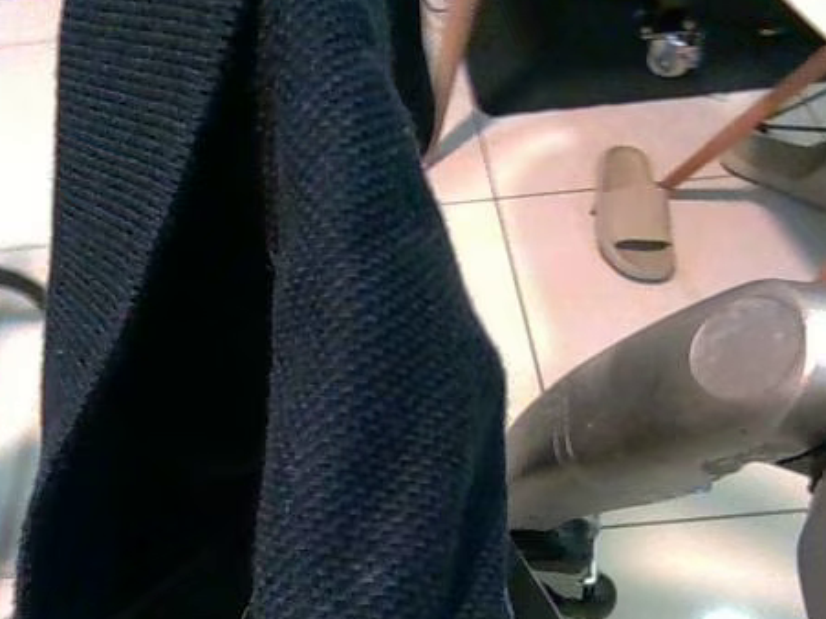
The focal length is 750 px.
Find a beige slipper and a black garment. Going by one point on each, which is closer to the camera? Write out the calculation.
Beige slipper: at (630, 207), depth: about 109.7 cm
Black garment: at (273, 378), depth: about 6.3 cm
Comparison: 6.3 < 109.7
Closer: black garment
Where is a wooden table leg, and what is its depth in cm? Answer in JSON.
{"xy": [770, 103], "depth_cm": 91.6}
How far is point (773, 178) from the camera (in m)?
1.13
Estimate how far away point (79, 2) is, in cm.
7.4
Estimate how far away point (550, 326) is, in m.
1.03
